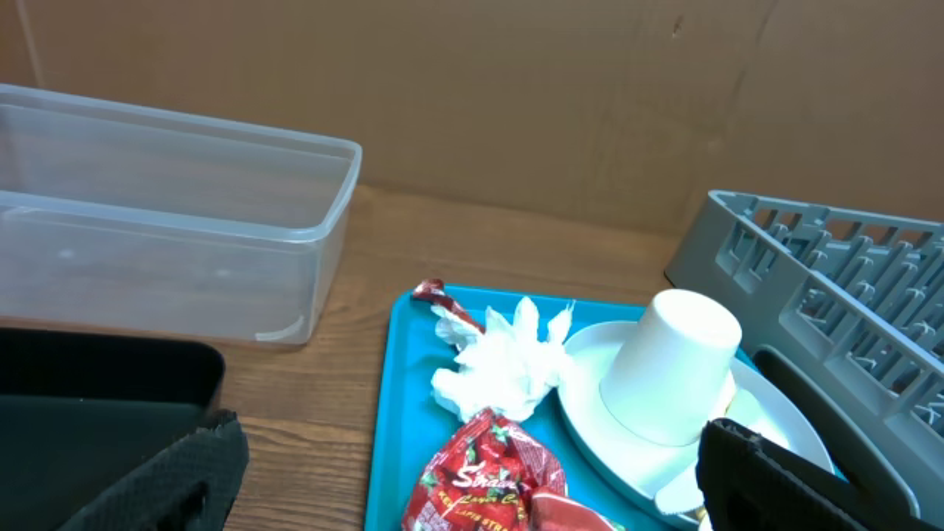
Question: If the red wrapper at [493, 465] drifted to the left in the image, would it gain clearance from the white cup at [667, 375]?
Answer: yes

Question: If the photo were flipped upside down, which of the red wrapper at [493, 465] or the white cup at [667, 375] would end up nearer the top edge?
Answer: the red wrapper

